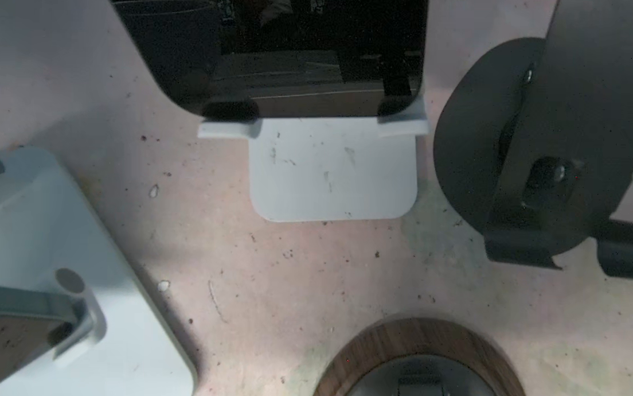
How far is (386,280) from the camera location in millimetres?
157

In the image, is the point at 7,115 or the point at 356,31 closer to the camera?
the point at 356,31

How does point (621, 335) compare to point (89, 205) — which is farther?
point (89, 205)

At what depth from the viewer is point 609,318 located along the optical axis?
5.44 inches

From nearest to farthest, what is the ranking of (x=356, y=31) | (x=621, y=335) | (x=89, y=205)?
(x=356, y=31), (x=621, y=335), (x=89, y=205)

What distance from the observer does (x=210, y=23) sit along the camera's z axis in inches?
4.09

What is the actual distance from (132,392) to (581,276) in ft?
0.609

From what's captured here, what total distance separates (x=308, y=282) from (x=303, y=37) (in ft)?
0.300

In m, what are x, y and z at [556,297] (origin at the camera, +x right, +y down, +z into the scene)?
(0.101, 0.039, 0.143)

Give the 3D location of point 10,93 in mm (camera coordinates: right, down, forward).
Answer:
(-114, -36, 190)

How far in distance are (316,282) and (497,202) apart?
0.083m

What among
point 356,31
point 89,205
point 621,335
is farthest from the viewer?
point 89,205

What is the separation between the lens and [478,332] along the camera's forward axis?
5.82 inches

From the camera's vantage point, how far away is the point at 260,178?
0.164 metres

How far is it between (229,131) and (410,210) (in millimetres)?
76

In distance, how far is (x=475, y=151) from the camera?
0.155 metres

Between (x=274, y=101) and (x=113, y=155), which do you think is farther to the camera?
(x=113, y=155)

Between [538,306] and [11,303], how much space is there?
0.562 feet

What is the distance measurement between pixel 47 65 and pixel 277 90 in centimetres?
11.9

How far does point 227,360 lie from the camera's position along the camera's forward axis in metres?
0.166

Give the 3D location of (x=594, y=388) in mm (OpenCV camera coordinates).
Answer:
(117, 76, 137)

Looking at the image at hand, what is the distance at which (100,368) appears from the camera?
16.6 cm

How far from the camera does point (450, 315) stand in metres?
0.151
